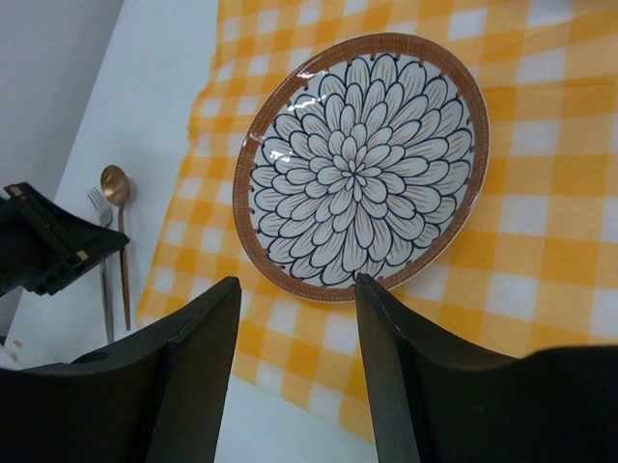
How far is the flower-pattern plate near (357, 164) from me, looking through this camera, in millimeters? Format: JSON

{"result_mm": 300}

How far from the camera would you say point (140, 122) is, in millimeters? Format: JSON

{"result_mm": 518}

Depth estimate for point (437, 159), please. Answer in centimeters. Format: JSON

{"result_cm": 26.4}

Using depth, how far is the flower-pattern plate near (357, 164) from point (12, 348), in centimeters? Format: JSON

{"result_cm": 59.9}

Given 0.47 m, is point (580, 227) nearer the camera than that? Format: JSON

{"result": true}

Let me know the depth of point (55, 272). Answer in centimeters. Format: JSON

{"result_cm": 35.0}

